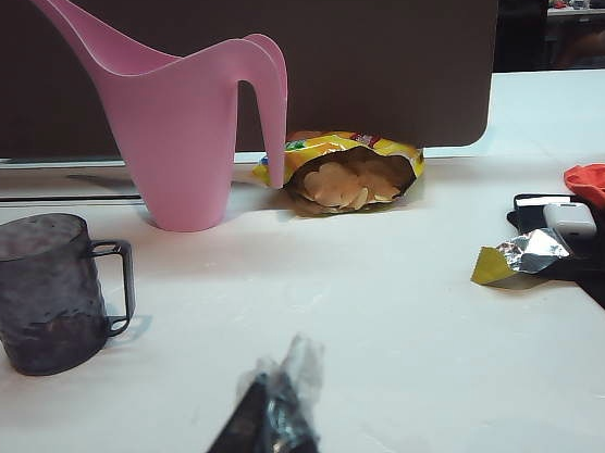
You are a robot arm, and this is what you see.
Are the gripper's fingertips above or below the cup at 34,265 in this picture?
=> below
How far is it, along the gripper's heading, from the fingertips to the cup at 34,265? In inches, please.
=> 7.5 inches
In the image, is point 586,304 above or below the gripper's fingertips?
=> above
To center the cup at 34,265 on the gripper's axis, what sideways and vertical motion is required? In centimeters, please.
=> left: 18.5 centimeters, then down: 13.4 centimeters
